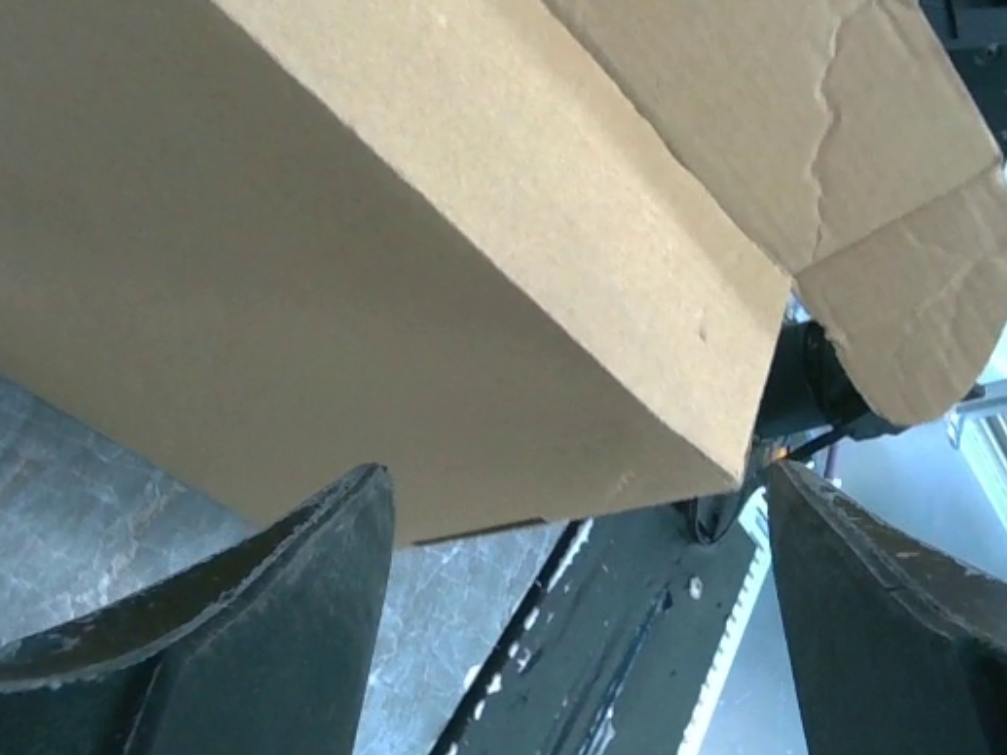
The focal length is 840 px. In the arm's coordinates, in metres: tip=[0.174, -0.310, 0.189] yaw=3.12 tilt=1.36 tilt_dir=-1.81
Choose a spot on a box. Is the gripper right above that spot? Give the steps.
Box: pixel (221, 154)
Going straight down, the gripper lands at: (188, 584)
Gap right in the image ≈ -0.061 m (measured in the arm's xy plane; from this camera angle, the point appears right of the landing spot)
Gap up in the image ≈ 0.051 m
Image right, in the arm's axes = (cos(yaw), sin(yaw)) = (cos(3.12), sin(3.12)) = (-1.000, 0.022)
Image up, in the arm's axes = (-sin(yaw), cos(yaw)) = (-0.022, -1.000)
Move = gap right × image right + gap up × image up = -0.061 × (-1.000, 0.022) + 0.051 × (-0.022, -1.000) = (0.060, -0.052) m
Target = tip + move = (0.174, -0.310) + (0.060, -0.052) = (0.234, -0.362) m
Length of the move = √(0.060² + (-0.052)²) = 0.079 m
Lined up (within 0.02 m)? 0.079 ≥ 0.02, so no
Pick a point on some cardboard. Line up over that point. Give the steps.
Cardboard: pixel (737, 8)
Going straight down, the gripper lands at: (188, 584)
Gap right in the image ≈ 0.016 m
Gap up in the image ≈ 0.096 m
Image right, in the arm's axes = (cos(yaw), sin(yaw)) = (cos(3.12), sin(3.12)) = (-1.000, 0.022)
Image up, in the arm's axes = (-sin(yaw), cos(yaw)) = (-0.022, -1.000)
Move = gap right × image right + gap up × image up = 0.016 × (-1.000, 0.022) + 0.096 × (-0.022, -1.000) = (-0.018, -0.096) m
Target = tip + move = (0.174, -0.310) + (-0.018, -0.096) = (0.156, -0.406) m
Length of the move = √((-0.018)² + (-0.096)²) = 0.098 m
Already lined up (within 0.02 m)? 0.098 ≥ 0.02, so no
